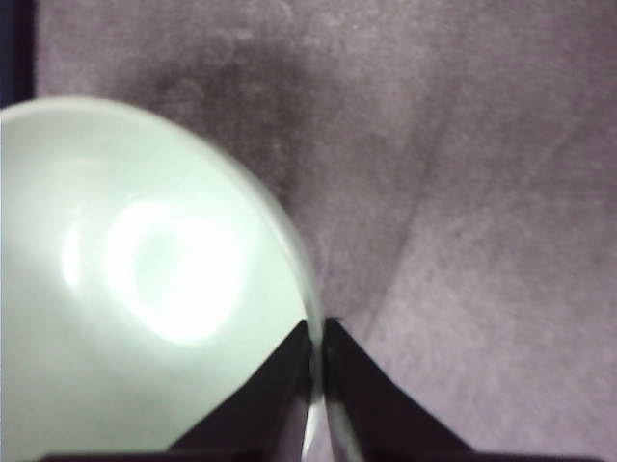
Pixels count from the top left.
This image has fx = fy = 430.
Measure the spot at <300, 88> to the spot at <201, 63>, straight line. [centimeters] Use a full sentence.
The segment joining the spot at <300, 88> and the spot at <201, 63> has a length of 4.0 cm.

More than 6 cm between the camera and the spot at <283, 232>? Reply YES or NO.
YES.

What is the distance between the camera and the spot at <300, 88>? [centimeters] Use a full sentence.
Seen from the camera, the spot at <300, 88> lies at a depth of 16.3 cm.

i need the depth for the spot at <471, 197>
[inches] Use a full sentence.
The spot at <471, 197> appears at a camera distance of 6.2 in.

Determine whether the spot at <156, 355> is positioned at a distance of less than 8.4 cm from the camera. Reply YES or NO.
NO.

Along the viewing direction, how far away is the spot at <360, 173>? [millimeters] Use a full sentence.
Looking through the camera, the spot at <360, 173> is about 164 mm away.

